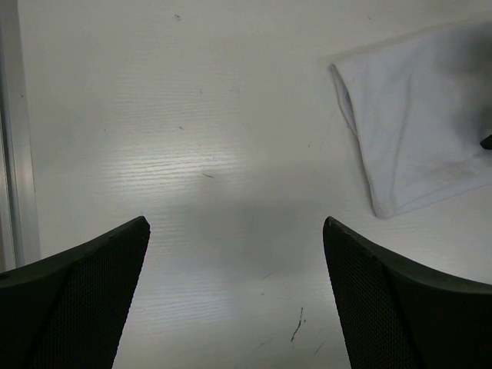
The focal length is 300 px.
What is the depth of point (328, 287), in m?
0.341
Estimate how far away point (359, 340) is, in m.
0.099
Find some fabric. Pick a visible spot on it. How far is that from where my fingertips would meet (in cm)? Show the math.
Where the fingertips would meet: at (233, 221), depth ≈ 14.9 cm
Fabric: at (413, 95), depth ≈ 34.6 cm
Ahead = object depth - fingertip depth = 34.6 - 14.9 = 19.7 cm
Right of the fingertips ≈ 20.0 cm
Down from the fingertips ≈ -12.3 cm
Distance = √(ahead² + right² + down²) = √(19.7² + 20.0² + (-12.3)²) = 30.6 cm
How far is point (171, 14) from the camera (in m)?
0.313
